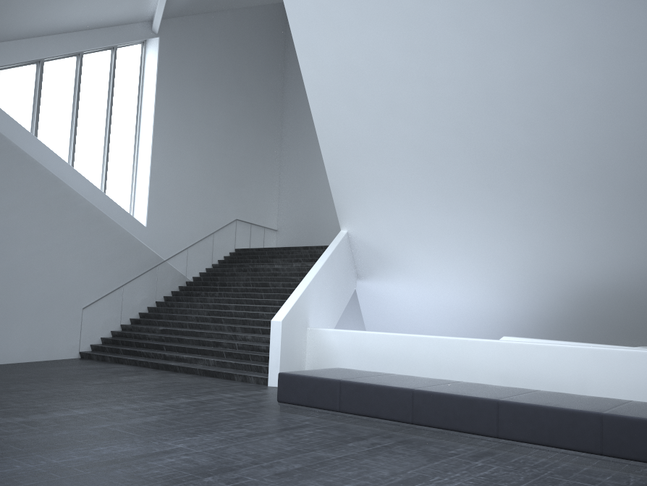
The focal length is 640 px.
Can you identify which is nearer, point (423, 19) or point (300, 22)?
point (423, 19)

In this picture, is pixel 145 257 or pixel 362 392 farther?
pixel 145 257

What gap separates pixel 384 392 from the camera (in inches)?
332

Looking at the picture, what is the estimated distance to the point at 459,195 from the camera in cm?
1410

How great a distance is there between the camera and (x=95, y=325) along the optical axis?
56.3ft

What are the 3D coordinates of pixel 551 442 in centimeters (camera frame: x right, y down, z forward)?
(251, 219, 705)

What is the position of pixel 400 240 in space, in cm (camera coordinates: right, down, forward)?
(203, -8, 1685)

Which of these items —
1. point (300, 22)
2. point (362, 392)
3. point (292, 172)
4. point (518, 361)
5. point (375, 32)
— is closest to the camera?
point (362, 392)

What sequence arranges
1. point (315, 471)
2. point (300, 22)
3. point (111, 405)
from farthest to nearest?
point (300, 22), point (111, 405), point (315, 471)

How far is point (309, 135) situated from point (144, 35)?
8990mm

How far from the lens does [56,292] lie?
52.1 feet

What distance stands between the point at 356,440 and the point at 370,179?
8.92m

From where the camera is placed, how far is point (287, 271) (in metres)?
19.7

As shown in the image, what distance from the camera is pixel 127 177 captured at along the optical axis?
1925cm

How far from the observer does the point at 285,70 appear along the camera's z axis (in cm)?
2772

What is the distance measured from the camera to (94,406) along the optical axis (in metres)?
9.33

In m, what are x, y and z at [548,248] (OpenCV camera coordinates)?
(4.80, 0.12, 13.63)

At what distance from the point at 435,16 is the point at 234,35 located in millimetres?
14344

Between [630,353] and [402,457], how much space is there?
5151mm

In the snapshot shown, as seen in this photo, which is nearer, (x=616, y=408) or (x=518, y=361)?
(x=616, y=408)

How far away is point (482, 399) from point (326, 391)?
234cm

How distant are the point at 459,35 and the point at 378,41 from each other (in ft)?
5.90

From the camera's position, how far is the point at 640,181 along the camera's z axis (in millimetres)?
10972
